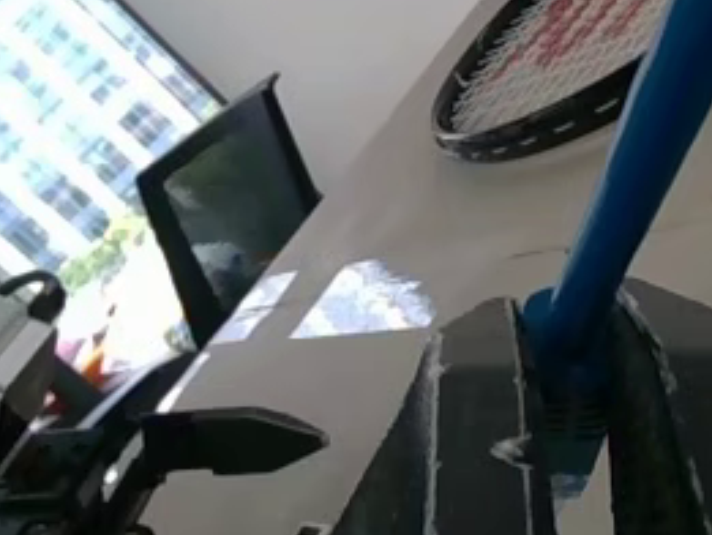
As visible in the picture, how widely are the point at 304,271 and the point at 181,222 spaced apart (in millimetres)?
488

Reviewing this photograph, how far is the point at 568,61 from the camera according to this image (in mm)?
572

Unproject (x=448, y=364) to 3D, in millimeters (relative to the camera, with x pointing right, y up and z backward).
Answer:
(7, -7, -80)

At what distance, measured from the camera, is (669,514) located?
0.066 m

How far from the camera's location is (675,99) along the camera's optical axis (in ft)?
0.225

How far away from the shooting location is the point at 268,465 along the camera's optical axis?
0.415 metres

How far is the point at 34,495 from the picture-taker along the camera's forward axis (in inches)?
15.14

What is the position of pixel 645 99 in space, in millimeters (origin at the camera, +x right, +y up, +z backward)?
(20, 11, -71)

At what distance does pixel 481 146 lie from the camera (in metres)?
0.569

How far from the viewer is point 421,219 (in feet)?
1.960

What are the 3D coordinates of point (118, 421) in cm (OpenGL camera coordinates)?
(-8.7, -5.7, -41.3)

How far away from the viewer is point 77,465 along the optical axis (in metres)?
0.395

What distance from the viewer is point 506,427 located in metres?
0.072
